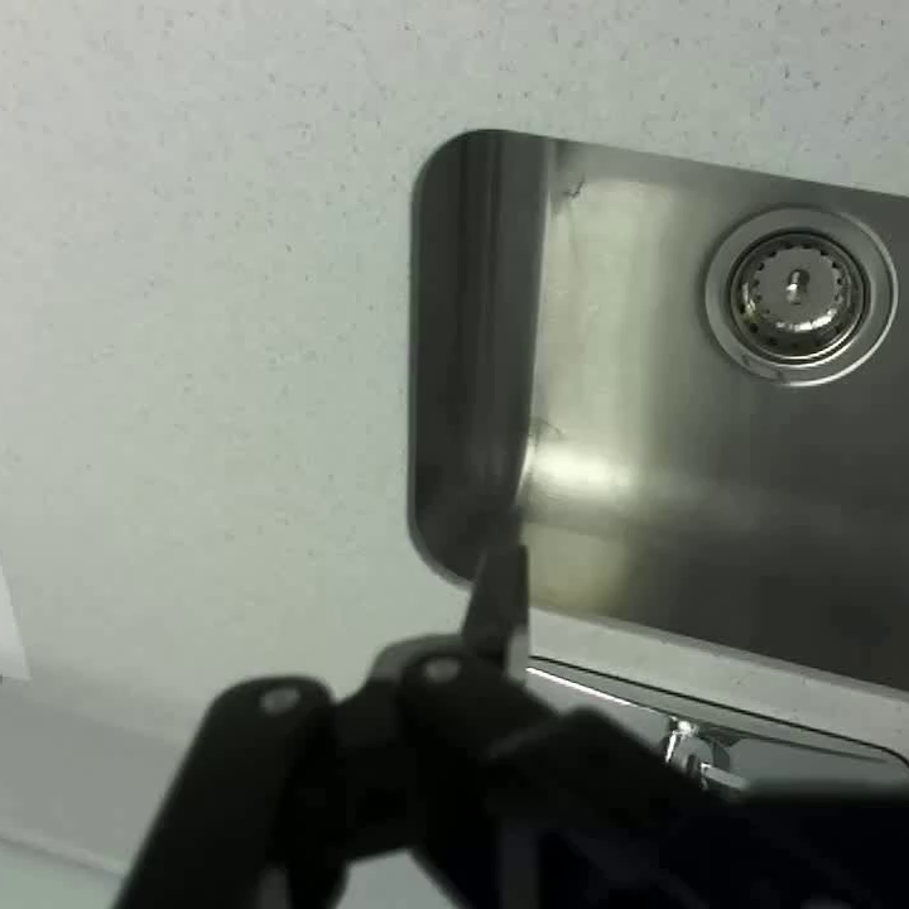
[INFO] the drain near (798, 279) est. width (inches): 4.5
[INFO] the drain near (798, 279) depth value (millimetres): 580
